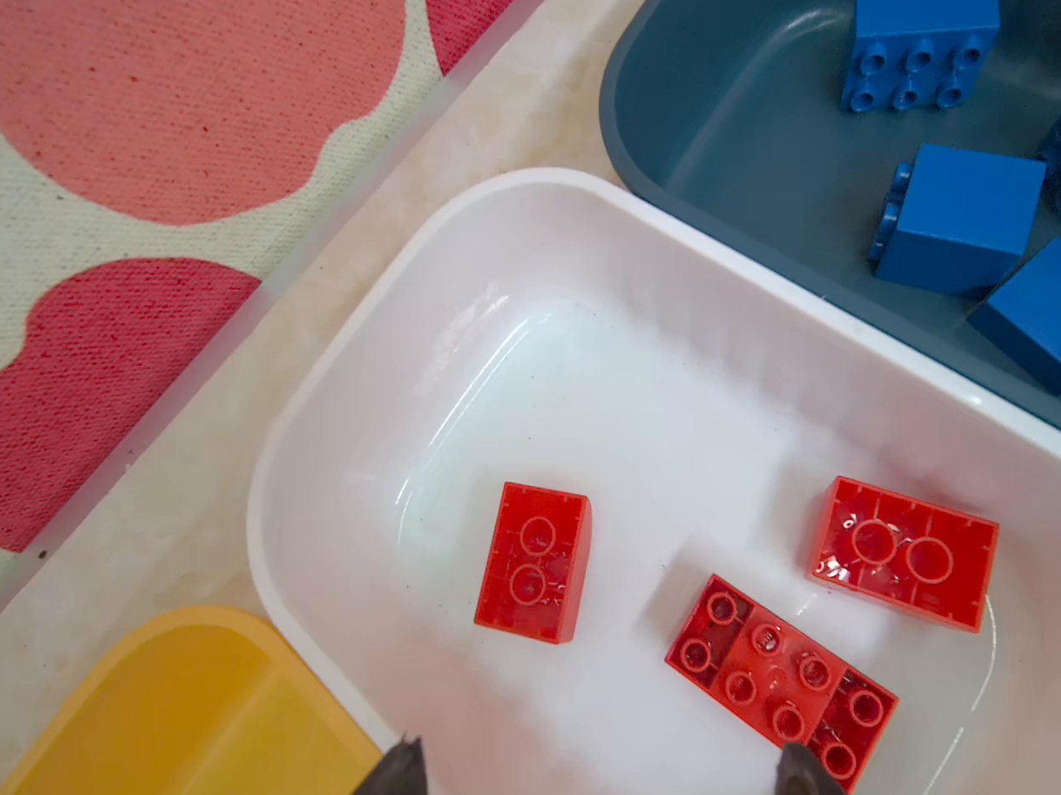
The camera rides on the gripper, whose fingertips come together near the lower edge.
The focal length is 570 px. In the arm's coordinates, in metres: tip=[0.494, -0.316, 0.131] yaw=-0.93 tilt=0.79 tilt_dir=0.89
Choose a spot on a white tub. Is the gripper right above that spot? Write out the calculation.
White tub: pixel (291, 475)
Spot straight below the gripper: (671, 695)
Offset right in the image: about -0.115 m
Offset up in the image: about 0.067 m
Image right, in the arm's axes = (cos(yaw), sin(yaw)) = (cos(-0.93), sin(-0.93)) = (0.598, -0.802)
Image up, in the arm's axes = (-sin(yaw), cos(yaw)) = (0.802, 0.598)
Move = offset right * image right + offset up * image up = -0.115 * (0.598, -0.802) + 0.067 * (0.802, 0.598) = (-0.015, 0.132) m
Target = tip + move = (0.494, -0.316) + (-0.015, 0.132) = (0.479, -0.184) m
Distance to move = sqrt((-0.015)^2 + 0.132^2) = 0.133 m
Lined up (within 0.02 m)? 0.133 >= 0.02, so no
